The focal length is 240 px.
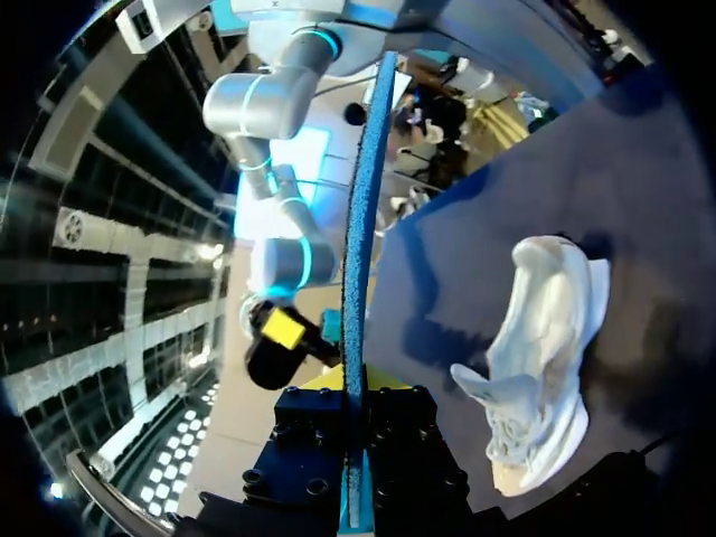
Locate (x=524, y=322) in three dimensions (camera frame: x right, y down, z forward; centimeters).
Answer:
(17.4, 5.0, 19.7)

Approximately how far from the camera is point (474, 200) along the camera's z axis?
436 mm

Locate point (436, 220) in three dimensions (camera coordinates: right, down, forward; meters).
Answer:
(0.217, -0.143, 0.602)

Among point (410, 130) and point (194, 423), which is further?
point (194, 423)

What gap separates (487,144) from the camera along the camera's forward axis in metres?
1.486

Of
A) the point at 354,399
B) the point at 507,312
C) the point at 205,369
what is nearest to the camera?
the point at 354,399

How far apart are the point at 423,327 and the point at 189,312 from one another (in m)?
6.398

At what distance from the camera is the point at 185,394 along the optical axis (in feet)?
15.381

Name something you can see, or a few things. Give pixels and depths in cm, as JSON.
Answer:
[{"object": "insole", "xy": [364, 224], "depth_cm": 7.2}, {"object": "shoe", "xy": [543, 358], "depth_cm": 18.2}]

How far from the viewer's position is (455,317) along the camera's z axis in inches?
16.94

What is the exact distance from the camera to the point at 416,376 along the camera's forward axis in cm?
51.1

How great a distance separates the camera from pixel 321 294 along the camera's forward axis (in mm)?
2328

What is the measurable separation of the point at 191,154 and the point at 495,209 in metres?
5.652

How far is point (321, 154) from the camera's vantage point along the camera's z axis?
1.639 meters

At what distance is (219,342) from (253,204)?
5.810 m

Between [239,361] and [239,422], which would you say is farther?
[239,361]

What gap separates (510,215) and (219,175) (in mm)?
6491

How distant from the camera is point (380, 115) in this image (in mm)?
69
